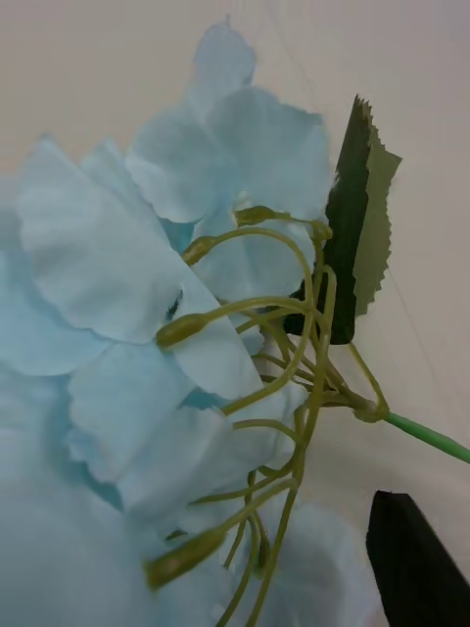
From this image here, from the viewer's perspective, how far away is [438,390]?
158mm

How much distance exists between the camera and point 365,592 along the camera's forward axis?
0.413ft

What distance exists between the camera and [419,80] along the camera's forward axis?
22.7cm

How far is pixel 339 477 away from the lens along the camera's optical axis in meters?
0.14

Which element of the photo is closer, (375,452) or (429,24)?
(375,452)

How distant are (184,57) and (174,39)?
13 mm

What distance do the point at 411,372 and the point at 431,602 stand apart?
95 mm

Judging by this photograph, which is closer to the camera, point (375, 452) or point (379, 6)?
point (375, 452)

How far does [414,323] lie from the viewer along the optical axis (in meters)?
0.17

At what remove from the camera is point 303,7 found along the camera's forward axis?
0.23 metres

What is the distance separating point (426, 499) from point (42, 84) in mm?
232

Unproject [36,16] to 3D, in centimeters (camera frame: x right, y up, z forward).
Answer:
(-9.3, 14.1, 18.0)

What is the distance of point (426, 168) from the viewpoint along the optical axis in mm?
202

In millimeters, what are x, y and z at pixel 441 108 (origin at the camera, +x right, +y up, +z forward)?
(122, 121, 222)

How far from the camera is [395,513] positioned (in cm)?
9.8

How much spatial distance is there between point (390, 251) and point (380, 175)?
0.127 ft

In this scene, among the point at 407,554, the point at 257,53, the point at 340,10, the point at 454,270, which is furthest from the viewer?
the point at 340,10
